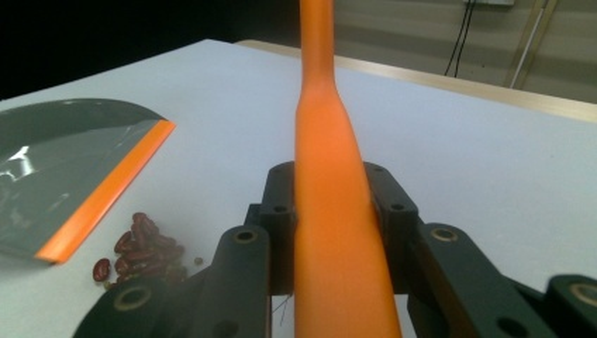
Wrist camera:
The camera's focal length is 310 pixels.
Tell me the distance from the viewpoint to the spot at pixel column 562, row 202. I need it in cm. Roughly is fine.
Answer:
21 cm
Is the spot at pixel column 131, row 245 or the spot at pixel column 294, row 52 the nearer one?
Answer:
the spot at pixel column 131, row 245
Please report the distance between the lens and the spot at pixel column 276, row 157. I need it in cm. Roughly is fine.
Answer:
26 cm
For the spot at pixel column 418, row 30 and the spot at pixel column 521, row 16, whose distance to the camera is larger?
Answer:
the spot at pixel column 418, row 30
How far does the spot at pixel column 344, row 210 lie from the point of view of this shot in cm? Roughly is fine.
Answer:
8 cm
